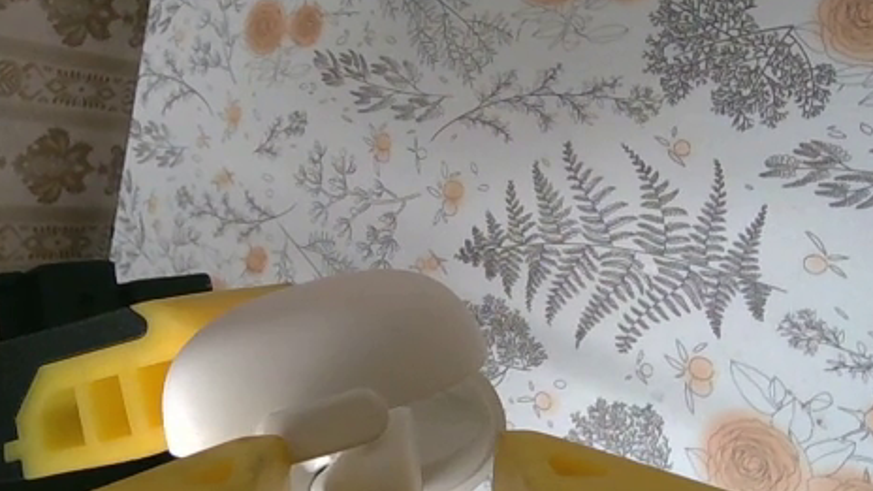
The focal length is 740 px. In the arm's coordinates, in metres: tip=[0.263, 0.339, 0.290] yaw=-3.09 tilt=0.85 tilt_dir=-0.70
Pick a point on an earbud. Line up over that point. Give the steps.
Earbud: at (405, 482)
Spot straight below the gripper: (398, 462)
Offset right in the picture ≈ 0.000 m
Offset up in the picture ≈ -0.003 m
Picture right, in the arm's axes = (cos(yaw), sin(yaw)) = (cos(-3.09), sin(-3.09)) = (-0.999, -0.052)
Picture up, in the arm's axes = (-sin(yaw), cos(yaw)) = (0.052, -0.999)
Move = offset right × picture right + offset up × picture up = 0.000 × (-0.999, -0.052) + (-0.003) × (0.052, -0.999) = (0.000, 0.003) m
Goal = tip + move = (0.263, 0.339) + (0.000, 0.003) = (0.263, 0.342) m
Distance to move = √(0.000² + 0.003²) = 0.003 m
Lined up already (within 0.02 m)? 0.003 < 0.02, so yes
